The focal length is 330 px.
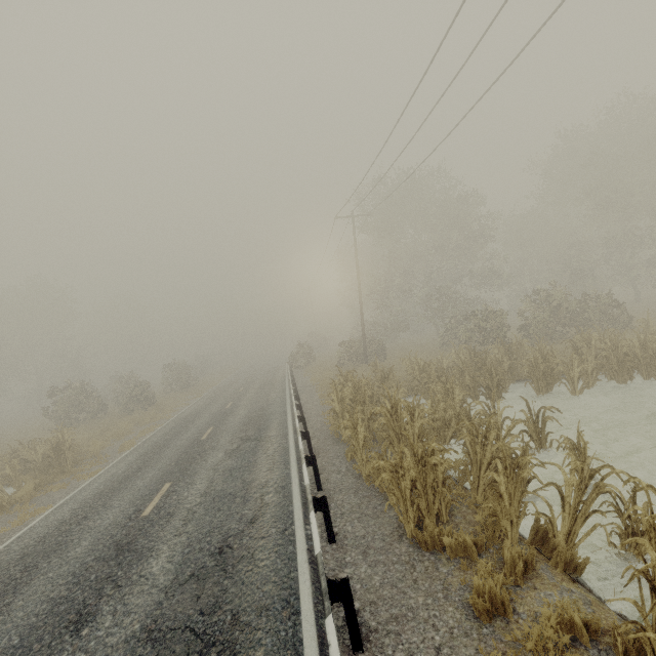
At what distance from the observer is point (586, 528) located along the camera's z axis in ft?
19.9

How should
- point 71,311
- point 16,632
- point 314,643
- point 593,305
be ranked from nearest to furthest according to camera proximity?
1. point 314,643
2. point 16,632
3. point 593,305
4. point 71,311

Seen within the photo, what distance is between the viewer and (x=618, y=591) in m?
4.66

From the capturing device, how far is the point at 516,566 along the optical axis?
14.6ft

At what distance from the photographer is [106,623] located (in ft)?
15.5

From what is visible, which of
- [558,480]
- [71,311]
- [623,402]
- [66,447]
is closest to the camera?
[558,480]

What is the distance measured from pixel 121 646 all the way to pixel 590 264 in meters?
34.7

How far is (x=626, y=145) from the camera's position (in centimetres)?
2606

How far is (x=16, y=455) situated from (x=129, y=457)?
20.6ft

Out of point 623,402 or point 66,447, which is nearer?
point 623,402

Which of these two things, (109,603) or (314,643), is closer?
(314,643)

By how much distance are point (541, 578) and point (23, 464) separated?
19.0 m

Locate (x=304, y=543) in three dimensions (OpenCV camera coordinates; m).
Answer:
(-0.41, 3.82, 5.80)

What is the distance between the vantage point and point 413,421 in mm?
7781

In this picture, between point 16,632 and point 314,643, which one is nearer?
point 314,643

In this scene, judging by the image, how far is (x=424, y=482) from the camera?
5691 mm

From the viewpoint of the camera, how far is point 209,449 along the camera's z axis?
12016mm

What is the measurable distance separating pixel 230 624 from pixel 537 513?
15.4ft

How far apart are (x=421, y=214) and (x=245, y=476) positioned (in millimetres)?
27346

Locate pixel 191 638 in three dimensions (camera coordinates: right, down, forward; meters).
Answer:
(-1.77, 4.01, 4.24)

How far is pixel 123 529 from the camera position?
7371 mm

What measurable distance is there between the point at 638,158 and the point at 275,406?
3316cm
